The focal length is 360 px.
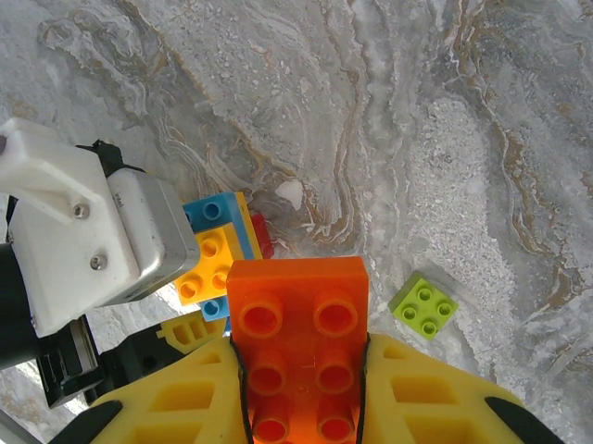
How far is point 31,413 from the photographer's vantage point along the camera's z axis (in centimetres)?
29.6

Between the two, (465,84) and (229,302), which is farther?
(465,84)

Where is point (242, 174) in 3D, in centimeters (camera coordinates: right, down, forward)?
(-4.0, -3.5, 26.3)

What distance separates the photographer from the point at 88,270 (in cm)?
12.5

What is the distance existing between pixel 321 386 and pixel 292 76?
22.0 centimetres

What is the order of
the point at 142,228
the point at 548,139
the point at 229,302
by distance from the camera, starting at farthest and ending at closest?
the point at 548,139
the point at 142,228
the point at 229,302

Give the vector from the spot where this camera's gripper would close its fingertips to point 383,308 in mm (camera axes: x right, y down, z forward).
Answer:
(60, 27, 167)

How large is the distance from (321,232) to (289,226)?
0.076 feet

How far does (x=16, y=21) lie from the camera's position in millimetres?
270

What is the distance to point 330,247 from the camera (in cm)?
26.1

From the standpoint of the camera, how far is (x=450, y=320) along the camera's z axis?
0.257m

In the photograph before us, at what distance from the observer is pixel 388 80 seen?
0.811 ft

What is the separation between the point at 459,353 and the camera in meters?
0.258

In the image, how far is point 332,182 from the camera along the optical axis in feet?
0.843

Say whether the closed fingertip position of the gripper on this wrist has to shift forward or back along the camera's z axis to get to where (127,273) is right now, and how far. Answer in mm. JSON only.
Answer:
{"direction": "forward", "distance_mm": 26}

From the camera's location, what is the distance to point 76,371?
155 millimetres

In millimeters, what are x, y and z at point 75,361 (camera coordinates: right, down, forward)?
(-96, 60, 155)

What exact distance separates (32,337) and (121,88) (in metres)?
0.188

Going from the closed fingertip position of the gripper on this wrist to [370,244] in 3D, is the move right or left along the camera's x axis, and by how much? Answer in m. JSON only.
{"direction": "right", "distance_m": 0.050}

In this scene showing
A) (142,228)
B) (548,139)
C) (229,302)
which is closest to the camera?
(229,302)

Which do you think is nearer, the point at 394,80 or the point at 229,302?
the point at 229,302

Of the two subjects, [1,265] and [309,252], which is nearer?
[1,265]

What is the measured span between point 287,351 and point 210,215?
11.4 cm

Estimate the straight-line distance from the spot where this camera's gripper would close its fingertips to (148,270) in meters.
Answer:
0.063

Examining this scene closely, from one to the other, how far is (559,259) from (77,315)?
0.285m

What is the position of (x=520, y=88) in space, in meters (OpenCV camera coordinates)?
(0.149, -0.090, 0.240)

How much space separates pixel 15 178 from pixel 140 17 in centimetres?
20.2
